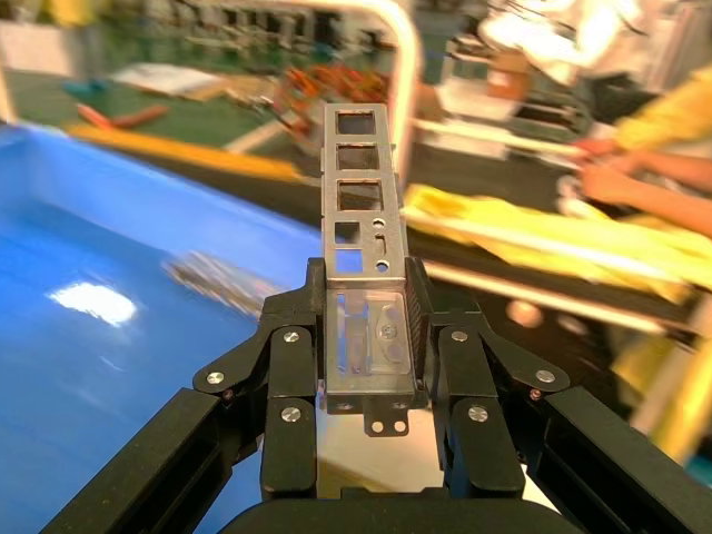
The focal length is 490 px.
The surface at 150,280 lies at a distance from the surface at 514,247 of about 79.2cm.
The distance separating the surface at 66,347 and the surface at 398,129 is roughly 50.0cm.
Relative to the camera, the surface at 258,297 sits at a depth of 36.8cm.
The surface at 19,169 is at a depth of 40.5cm.
Ranking the surface at 150,280 and the surface at 488,254 by depth, the farther comes out as the surface at 488,254.
In this image, the depth of the surface at 398,129 is roughly 66.4cm.
As for the surface at 514,247 and the surface at 66,347, the farther away is the surface at 514,247.
The surface at 258,297 lies at a distance from the surface at 19,169 of about 24.4cm.
